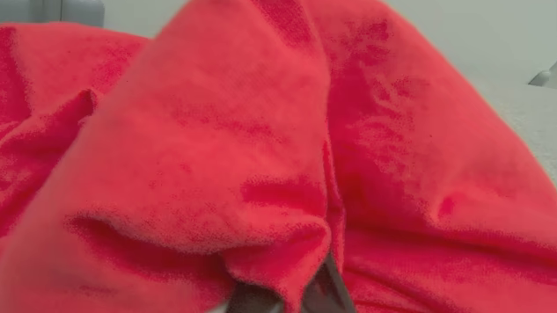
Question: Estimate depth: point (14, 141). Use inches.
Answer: Approximately 6 in

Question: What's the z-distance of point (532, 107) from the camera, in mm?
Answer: Approximately 383 mm

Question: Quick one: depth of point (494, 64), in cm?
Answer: Approximately 89 cm

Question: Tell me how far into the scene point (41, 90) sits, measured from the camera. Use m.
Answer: Approximately 0.18 m

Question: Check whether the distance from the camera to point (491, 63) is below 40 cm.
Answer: No

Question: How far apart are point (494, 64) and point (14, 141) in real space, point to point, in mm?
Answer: Approximately 922 mm

